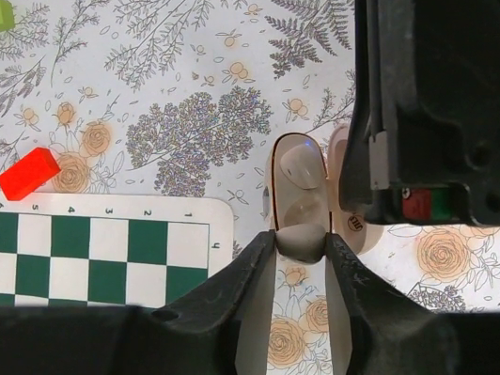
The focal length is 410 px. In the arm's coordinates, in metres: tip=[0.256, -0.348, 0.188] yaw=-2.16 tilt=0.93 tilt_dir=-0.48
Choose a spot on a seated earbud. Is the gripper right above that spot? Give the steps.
Seated earbud: at (302, 159)
Where the gripper would land: (299, 240)
Error right in the picture ≈ 0.000 m
Error up in the picture ≈ 0.031 m
Picture right, in the arm's axes = (cos(yaw), sin(yaw)) = (cos(-2.16), sin(-2.16)) = (-0.556, -0.831)
Picture up, in the arm's axes = (-sin(yaw), cos(yaw)) = (0.831, -0.556)
Move = error right * picture right + error up * picture up = 0.000 * (-0.556, -0.831) + 0.031 * (0.831, -0.556) = (0.026, -0.017) m
Goal = tip + move = (0.256, -0.348) + (0.026, -0.017) = (0.282, -0.365) m
Distance to move = sqrt(0.026^2 + (-0.017)^2) = 0.031 m
Lined up (within 0.02 m)? 0.031 >= 0.02, so no
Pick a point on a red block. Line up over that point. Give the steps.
Red block: at (36, 168)
Where the gripper would land: (299, 240)
Error right in the picture ≈ -0.260 m
Error up in the picture ≈ 0.046 m
Picture right, in the arm's axes = (cos(yaw), sin(yaw)) = (cos(-2.16), sin(-2.16)) = (-0.556, -0.831)
Picture up, in the arm's axes = (-sin(yaw), cos(yaw)) = (0.831, -0.556)
Move = error right * picture right + error up * picture up = -0.260 * (-0.556, -0.831) + 0.046 * (0.831, -0.556) = (0.183, 0.190) m
Goal = tip + move = (0.256, -0.348) + (0.183, 0.190) = (0.439, -0.158) m
Distance to move = sqrt(0.183^2 + 0.190^2) = 0.264 m
Lined up already (within 0.02 m)? 0.264 >= 0.02, so no
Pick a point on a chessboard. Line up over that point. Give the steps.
Chessboard: at (50, 250)
Where the gripper would land: (299, 240)
Error right in the picture ≈ -0.254 m
Error up in the picture ≈ -0.027 m
Picture right, in the arm's axes = (cos(yaw), sin(yaw)) = (cos(-2.16), sin(-2.16)) = (-0.556, -0.831)
Picture up, in the arm's axes = (-sin(yaw), cos(yaw)) = (0.831, -0.556)
Move = error right * picture right + error up * picture up = -0.254 * (-0.556, -0.831) + (-0.027) * (0.831, -0.556) = (0.119, 0.226) m
Goal = tip + move = (0.256, -0.348) + (0.119, 0.226) = (0.375, -0.122) m
Distance to move = sqrt(0.119^2 + 0.226^2) = 0.255 m
Lined up already (within 0.02 m)? 0.255 >= 0.02, so no
